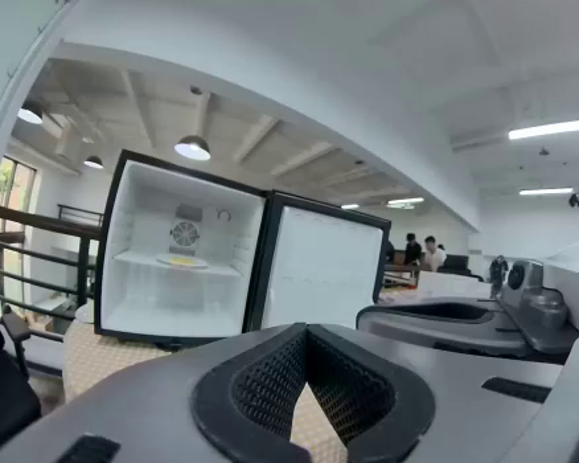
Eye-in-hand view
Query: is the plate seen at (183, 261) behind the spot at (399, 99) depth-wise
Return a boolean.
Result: false
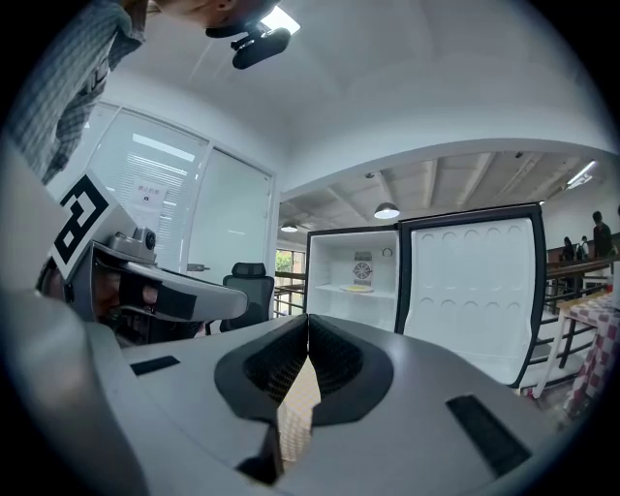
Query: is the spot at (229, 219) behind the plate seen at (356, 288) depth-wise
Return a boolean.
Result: true
